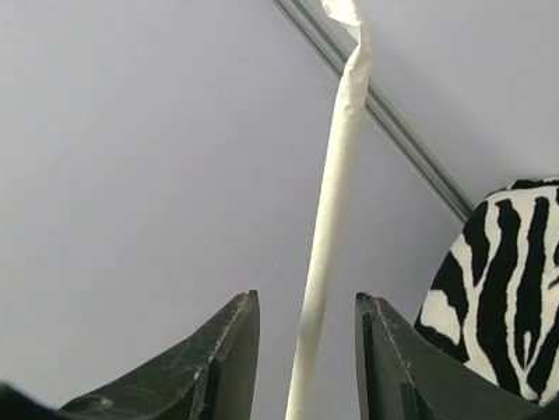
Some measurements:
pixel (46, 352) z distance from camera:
75cm.
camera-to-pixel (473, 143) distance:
82cm.
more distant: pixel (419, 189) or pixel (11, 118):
Pixel (419, 189).
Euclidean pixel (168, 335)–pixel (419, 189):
48cm.
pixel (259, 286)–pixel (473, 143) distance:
39cm.
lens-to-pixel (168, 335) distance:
80cm.
